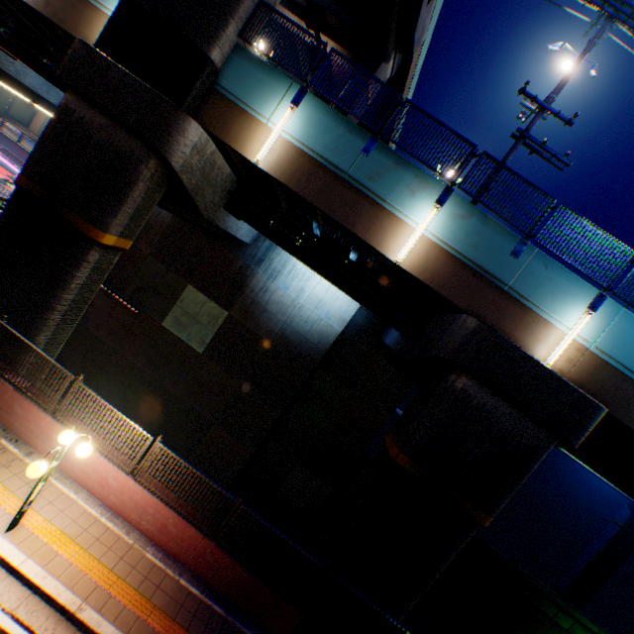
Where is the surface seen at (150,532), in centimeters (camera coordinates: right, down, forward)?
(-411, 531, 781)

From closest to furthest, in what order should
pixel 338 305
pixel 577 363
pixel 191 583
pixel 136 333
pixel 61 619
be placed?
1. pixel 61 619
2. pixel 191 583
3. pixel 577 363
4. pixel 338 305
5. pixel 136 333

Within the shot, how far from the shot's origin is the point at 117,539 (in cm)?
740

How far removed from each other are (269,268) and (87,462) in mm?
12746

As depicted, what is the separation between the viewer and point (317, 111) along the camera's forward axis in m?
9.17

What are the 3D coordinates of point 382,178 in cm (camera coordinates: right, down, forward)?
(189, -397, 911)

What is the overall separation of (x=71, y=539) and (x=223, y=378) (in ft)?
40.4

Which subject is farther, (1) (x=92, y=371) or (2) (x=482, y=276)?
(1) (x=92, y=371)

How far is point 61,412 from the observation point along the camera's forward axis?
308 inches

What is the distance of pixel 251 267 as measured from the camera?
1859cm

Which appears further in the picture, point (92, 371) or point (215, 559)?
point (92, 371)

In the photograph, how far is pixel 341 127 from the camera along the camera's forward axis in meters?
9.14

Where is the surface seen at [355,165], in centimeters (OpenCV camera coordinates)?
(110, -437, 916)

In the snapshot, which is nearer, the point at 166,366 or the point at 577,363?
the point at 577,363

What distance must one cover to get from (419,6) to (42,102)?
905 inches

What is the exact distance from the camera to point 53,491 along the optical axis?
7438 millimetres

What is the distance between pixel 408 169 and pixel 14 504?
1241 cm

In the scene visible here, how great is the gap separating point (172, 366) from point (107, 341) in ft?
14.6

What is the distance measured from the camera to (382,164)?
909 cm

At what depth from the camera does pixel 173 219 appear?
1884 centimetres

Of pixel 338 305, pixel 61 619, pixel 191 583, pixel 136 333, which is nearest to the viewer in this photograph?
pixel 61 619

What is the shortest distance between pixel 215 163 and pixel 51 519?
35.0ft

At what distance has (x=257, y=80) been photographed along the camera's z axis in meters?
9.28
